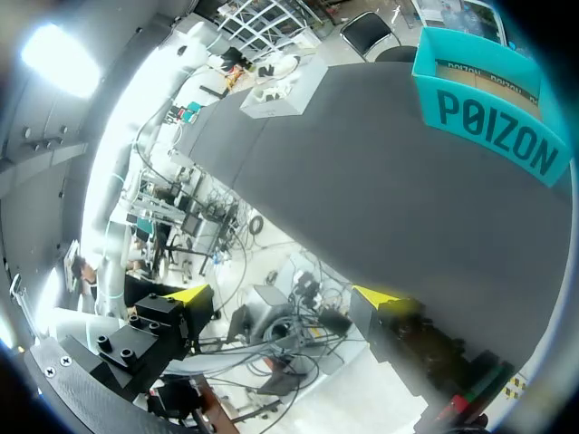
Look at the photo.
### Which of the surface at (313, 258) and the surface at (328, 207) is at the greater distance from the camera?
surface at (313, 258)

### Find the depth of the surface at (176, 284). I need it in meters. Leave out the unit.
3.01

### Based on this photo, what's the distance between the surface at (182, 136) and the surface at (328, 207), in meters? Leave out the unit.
2.92

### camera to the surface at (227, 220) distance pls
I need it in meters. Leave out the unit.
2.15

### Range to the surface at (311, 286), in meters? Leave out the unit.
1.15

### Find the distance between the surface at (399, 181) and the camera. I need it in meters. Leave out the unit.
0.37

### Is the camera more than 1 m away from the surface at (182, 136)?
yes

